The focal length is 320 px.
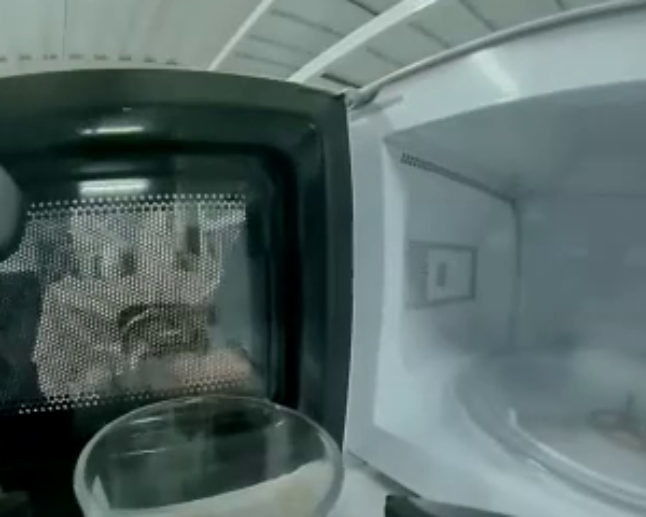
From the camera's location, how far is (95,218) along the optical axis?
5.18 inches

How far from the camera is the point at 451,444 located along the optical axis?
18.7 cm

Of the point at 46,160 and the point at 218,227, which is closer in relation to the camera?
the point at 46,160

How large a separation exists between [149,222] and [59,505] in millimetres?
169

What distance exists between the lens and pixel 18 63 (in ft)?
6.537

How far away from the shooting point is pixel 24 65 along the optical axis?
6.735ft

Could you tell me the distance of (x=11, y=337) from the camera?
10.6 cm

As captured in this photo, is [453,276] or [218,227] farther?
[453,276]

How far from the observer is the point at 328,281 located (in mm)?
188

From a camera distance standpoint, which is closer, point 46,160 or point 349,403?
point 46,160

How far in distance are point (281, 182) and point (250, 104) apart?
4.3cm

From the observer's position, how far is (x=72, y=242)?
12.5 centimetres

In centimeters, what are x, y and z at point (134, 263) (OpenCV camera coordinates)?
(-9.1, -0.1, 14.4)

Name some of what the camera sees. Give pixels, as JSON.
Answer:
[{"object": "turntable", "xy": [616, 431]}]

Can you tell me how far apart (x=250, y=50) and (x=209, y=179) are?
5.511ft

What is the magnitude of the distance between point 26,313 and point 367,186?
0.643ft

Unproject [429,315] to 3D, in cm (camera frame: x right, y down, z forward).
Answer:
(9.2, 4.6, 28.8)

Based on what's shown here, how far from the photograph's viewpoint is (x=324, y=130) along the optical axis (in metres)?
0.187
